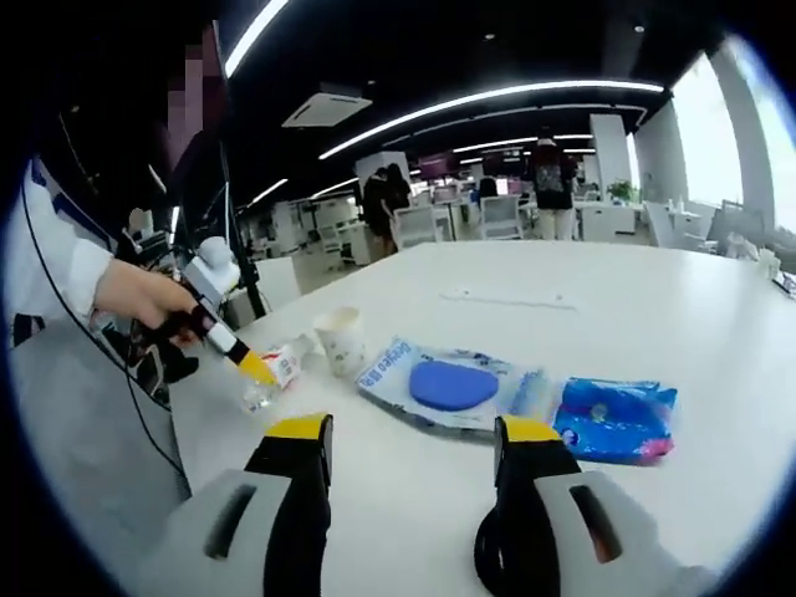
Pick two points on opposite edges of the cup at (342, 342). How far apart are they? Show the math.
Physical span ≈ 5.6 cm
Edge pixels: (325, 350), (363, 334)
Apparent span = √((363 − 325)² + (350 − 334)²) = 41 px
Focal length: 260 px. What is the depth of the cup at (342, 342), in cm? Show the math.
Distance = focal length × physical span ÷ apparent span = 260 × 5.6 ÷ 41 = 35.5 cm
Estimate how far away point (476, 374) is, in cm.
29.4
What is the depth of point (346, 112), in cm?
286.6
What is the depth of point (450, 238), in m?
3.725
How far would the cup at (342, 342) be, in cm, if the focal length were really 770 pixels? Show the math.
Distance = focal length × physical span ÷ apparent span = 770 × 5.6 ÷ 41 = 105.2 cm
